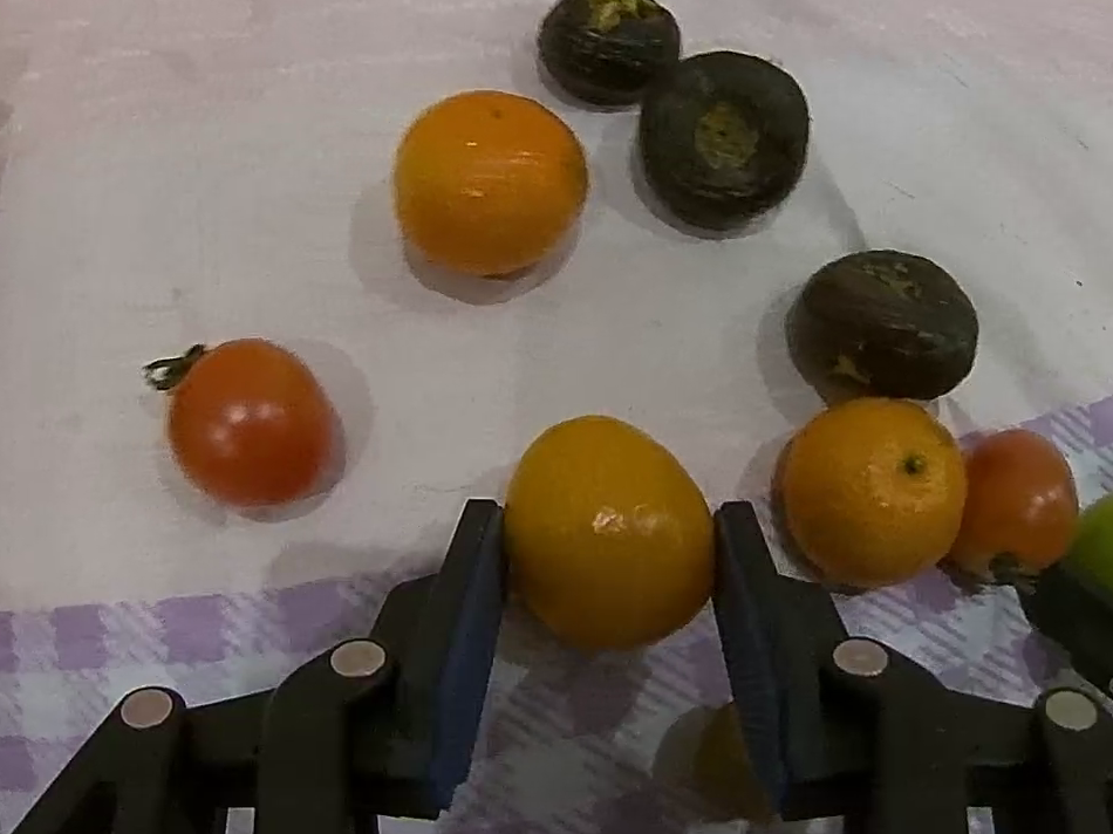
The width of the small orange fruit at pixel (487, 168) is 4 cm.
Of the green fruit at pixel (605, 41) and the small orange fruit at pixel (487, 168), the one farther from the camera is the green fruit.
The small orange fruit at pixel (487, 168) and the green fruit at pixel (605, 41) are 6 cm apart.
